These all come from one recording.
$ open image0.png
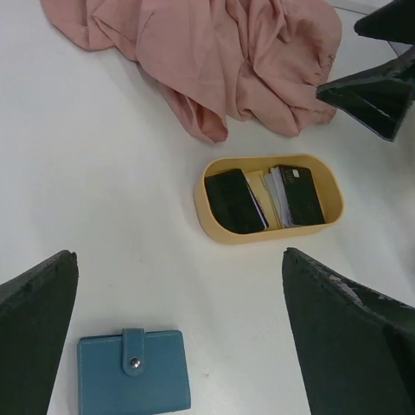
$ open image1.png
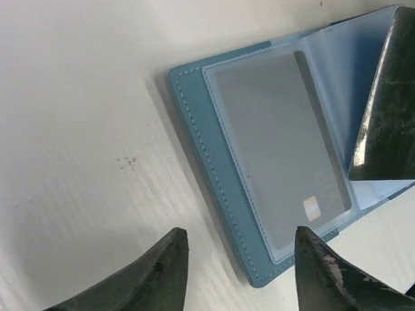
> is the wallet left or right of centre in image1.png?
right
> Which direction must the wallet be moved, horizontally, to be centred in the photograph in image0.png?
right
